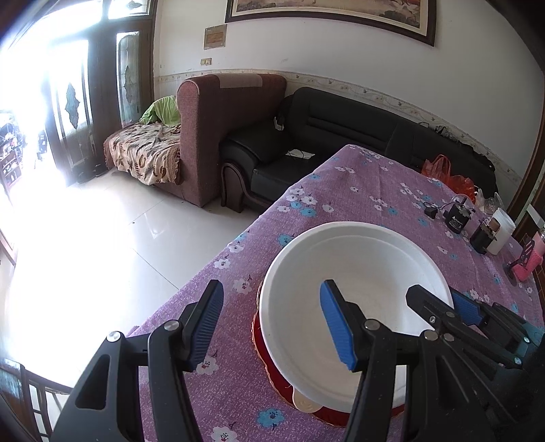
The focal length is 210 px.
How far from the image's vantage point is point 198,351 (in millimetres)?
69

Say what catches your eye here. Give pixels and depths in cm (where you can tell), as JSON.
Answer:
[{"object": "tiled floor", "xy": [85, 254]}, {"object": "red scalloped plate", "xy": [331, 413]}, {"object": "white bowl", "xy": [358, 265], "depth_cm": 18.2}]

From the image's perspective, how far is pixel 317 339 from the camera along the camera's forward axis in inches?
5.68

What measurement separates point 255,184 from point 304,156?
420 millimetres

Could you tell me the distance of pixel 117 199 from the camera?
1517mm

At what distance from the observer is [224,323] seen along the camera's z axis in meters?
0.193

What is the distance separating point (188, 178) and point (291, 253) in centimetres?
137.0

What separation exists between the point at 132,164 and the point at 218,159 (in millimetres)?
955

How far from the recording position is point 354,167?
0.511m

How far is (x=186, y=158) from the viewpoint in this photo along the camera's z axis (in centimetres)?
122.9

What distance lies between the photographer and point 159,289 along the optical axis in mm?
1009

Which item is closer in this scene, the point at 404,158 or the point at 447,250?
the point at 447,250

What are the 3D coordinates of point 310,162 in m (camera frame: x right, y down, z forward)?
(0.259, -0.452, 1.348)

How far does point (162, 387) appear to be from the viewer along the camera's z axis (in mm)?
42

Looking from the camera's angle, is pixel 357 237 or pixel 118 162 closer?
pixel 357 237

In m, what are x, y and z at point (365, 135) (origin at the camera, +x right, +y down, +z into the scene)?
(0.668, -0.673, 1.287)

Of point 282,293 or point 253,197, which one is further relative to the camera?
point 253,197

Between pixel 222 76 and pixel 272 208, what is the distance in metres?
1.116
